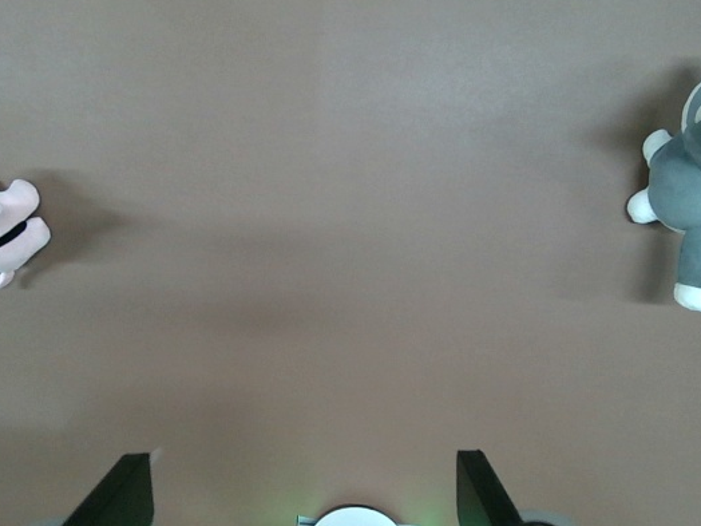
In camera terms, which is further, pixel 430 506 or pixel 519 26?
pixel 430 506

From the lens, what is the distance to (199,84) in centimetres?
63.8

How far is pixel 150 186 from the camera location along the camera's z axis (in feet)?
2.191

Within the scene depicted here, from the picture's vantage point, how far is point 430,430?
2.398ft

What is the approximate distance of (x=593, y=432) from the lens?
2.373 ft

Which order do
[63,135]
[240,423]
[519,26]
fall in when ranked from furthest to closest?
1. [240,423]
2. [63,135]
3. [519,26]

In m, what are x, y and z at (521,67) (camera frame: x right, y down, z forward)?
(0.203, -0.233, 0.623)

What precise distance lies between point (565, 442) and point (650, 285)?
24.5cm

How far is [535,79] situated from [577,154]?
10.5cm

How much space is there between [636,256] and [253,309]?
1.652 ft

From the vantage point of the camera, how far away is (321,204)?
666mm

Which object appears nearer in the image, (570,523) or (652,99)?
(652,99)

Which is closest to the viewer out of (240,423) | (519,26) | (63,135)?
(519,26)

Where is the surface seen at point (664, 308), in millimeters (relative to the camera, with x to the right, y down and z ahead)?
(410, 60, 681)

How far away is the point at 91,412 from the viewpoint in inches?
29.27

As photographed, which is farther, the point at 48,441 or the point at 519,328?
the point at 48,441

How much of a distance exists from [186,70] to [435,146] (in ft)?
1.054

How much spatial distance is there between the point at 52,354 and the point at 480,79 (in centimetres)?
68.7

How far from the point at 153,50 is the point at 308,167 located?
0.237 metres

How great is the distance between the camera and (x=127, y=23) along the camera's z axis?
62.4cm

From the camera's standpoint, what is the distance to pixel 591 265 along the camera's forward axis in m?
0.672

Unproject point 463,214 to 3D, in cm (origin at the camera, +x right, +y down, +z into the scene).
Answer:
(14.3, -6.1, 66.3)

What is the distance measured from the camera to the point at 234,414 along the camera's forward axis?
73.6 centimetres
